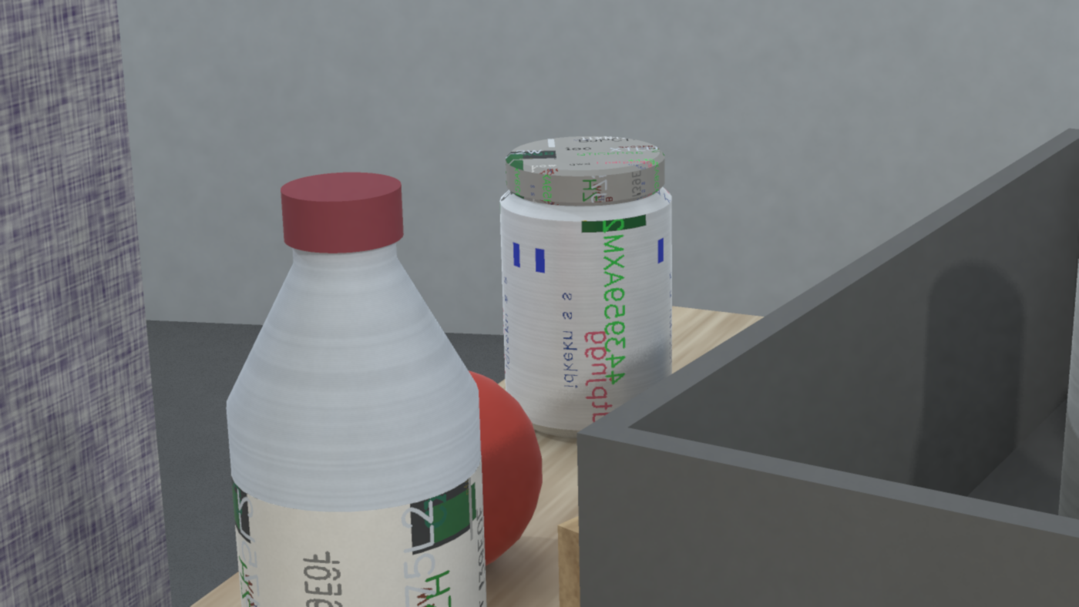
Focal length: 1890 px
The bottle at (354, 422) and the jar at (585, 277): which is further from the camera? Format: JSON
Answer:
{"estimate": "jar"}
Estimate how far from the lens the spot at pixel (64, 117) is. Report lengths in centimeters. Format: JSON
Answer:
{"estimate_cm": 104.9}
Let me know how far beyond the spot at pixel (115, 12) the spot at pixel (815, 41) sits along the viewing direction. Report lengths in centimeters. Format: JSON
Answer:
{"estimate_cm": 178.5}
